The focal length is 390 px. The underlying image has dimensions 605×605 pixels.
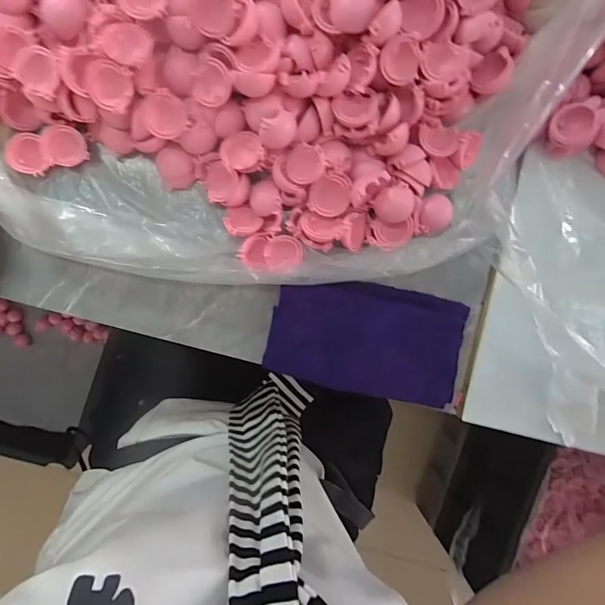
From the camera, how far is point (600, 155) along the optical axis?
1.056 feet

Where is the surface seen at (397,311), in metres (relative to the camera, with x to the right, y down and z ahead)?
(0.075, 0.003, 0.320)

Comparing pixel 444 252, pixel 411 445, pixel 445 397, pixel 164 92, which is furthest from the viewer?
pixel 411 445

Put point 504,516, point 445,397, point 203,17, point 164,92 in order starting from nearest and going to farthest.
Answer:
point 203,17 → point 164,92 → point 445,397 → point 504,516

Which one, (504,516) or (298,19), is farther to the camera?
(504,516)

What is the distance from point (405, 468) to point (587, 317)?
0.988 m

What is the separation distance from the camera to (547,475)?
843 millimetres

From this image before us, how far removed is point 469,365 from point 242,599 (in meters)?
0.235

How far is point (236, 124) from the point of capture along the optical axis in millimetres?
261

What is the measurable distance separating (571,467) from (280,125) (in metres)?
0.971

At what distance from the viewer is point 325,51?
24.0 cm

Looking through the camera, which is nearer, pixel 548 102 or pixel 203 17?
pixel 203 17

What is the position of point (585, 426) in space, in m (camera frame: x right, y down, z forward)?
(0.229, 0.096, 0.345)

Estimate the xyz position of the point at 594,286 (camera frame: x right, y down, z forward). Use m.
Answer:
(0.240, -0.018, 0.334)

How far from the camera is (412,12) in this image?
0.237 m

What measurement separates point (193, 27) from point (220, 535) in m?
0.312

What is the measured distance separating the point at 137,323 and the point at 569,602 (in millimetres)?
419

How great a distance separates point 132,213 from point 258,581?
25.2 centimetres

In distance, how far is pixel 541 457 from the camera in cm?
83.5

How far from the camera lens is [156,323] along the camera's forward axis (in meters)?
0.308

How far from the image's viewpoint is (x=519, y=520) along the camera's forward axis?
0.872m

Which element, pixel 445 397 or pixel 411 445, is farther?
pixel 411 445

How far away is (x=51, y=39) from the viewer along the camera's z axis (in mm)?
228
